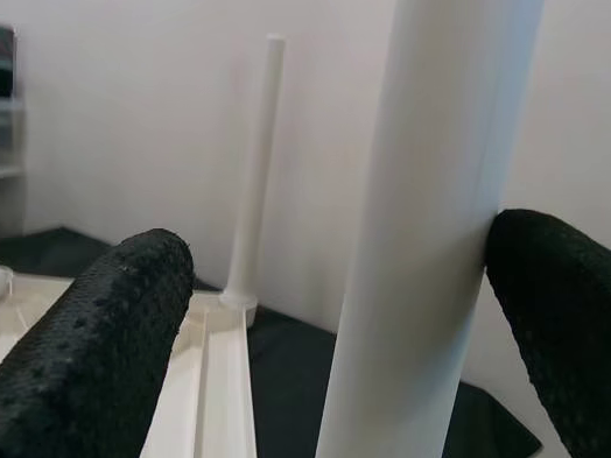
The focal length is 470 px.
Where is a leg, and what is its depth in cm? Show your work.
Pixel: (443, 188)
Opposite edges: (367, 188), (496, 210)
Apparent size = sqrt((496 - 367)**2 + (210 - 188)**2) = 131 px
True size ~ 2.6 cm
Depth = focal length * true size / apparent size = 470 * 2.6 / 131 = 9.3 cm
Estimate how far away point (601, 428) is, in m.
0.066
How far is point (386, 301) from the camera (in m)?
0.095
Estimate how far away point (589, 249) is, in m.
0.078
